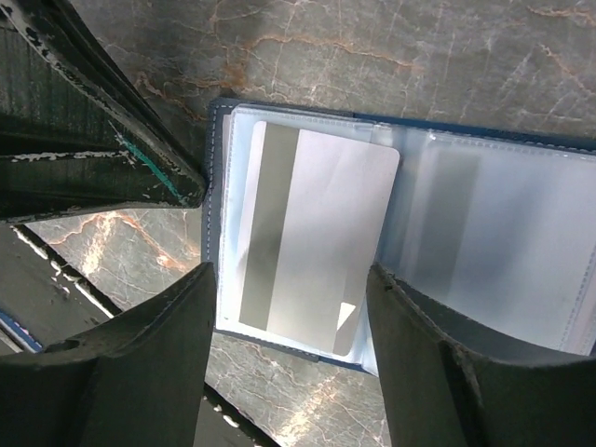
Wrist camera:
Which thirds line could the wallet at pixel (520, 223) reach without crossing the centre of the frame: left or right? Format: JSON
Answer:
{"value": "right"}
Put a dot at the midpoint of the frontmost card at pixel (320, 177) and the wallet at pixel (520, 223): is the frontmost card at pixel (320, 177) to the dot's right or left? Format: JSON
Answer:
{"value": "left"}
